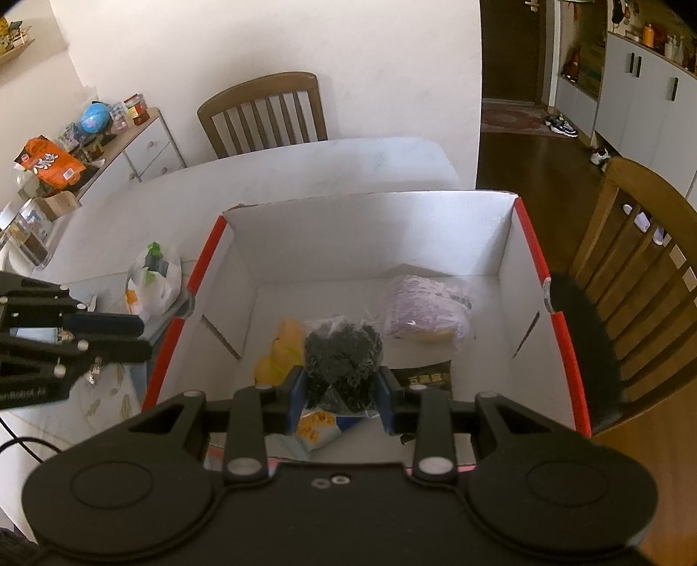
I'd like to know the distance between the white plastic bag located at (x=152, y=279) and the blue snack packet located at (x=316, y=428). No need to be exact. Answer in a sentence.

distance from the white plastic bag located at (x=152, y=279) to the blue snack packet located at (x=316, y=428) is roughly 278 mm

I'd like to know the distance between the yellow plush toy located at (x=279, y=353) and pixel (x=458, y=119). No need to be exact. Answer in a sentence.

distance from the yellow plush toy located at (x=279, y=353) to pixel (x=458, y=119) is roughly 1231 mm

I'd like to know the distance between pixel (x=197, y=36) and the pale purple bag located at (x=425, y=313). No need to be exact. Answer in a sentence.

distance from pixel (x=197, y=36) to the pale purple bag located at (x=425, y=313) is roughly 1271 mm

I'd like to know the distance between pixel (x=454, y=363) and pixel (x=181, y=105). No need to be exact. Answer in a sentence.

distance from pixel (x=454, y=363) to pixel (x=181, y=105) is roughly 1380 mm

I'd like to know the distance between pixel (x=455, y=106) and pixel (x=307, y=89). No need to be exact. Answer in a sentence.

distance from pixel (x=455, y=106) to pixel (x=307, y=89) is roughly 568 mm

